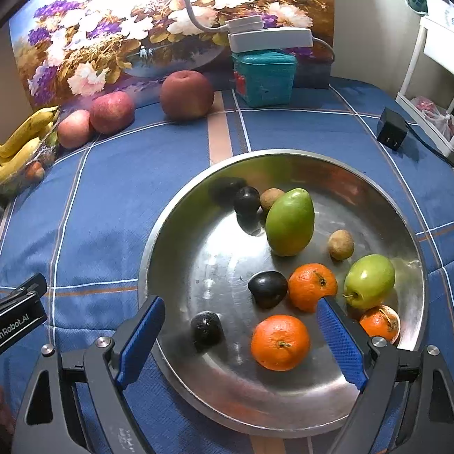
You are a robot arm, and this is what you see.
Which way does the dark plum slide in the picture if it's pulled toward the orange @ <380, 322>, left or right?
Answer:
right
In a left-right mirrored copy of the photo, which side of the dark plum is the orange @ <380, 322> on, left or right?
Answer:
left
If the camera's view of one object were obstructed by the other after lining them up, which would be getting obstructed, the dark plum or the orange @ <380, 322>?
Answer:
the dark plum
